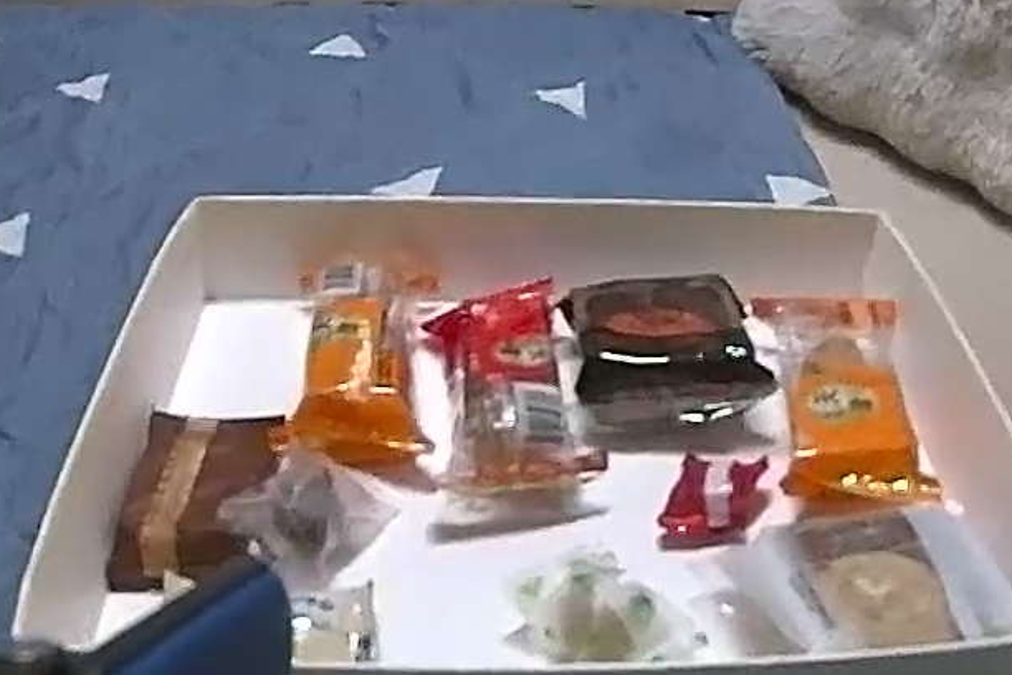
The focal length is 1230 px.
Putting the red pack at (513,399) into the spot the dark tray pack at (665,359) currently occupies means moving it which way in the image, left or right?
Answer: Right.
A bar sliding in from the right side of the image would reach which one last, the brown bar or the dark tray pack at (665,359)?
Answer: The brown bar.
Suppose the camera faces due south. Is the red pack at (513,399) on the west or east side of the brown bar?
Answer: West.
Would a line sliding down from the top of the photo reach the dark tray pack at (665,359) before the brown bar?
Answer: Yes.
